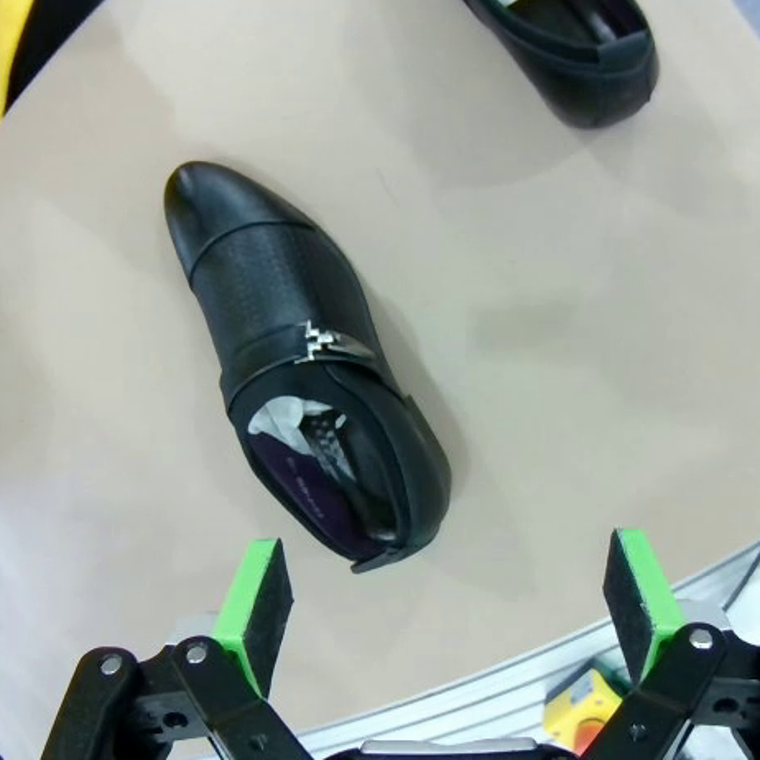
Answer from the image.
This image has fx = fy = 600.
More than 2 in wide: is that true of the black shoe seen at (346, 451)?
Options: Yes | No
Yes
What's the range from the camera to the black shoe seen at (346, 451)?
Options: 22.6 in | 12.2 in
12.2 in
